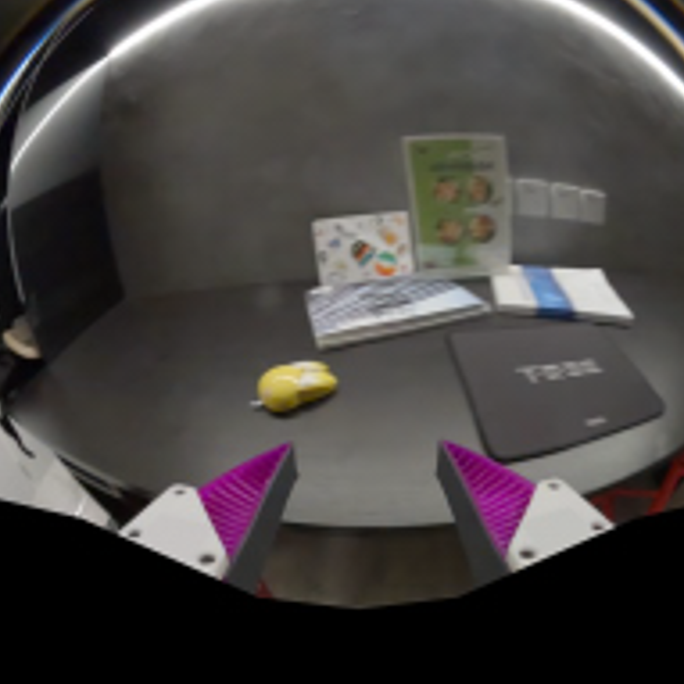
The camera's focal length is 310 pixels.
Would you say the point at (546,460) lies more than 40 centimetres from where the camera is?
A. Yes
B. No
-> B
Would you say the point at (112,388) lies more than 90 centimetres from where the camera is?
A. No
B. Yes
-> A
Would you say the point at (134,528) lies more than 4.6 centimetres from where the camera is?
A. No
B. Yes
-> B
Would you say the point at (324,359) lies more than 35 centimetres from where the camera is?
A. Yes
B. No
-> A
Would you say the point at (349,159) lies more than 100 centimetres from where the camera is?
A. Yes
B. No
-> B
